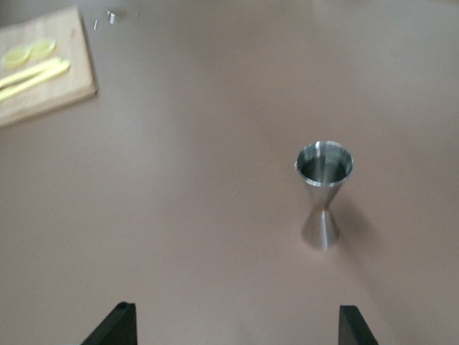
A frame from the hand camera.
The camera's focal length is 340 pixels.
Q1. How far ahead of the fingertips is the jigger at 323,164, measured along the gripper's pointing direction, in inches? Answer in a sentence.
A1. To be level with the jigger at 323,164, the gripper must still advance 6.6in.

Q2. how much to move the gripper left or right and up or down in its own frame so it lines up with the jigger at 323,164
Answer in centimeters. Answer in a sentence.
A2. The in-plane displacement from the gripper axis to the jigger at 323,164 amounts to 7.0cm right and 6.3cm up.

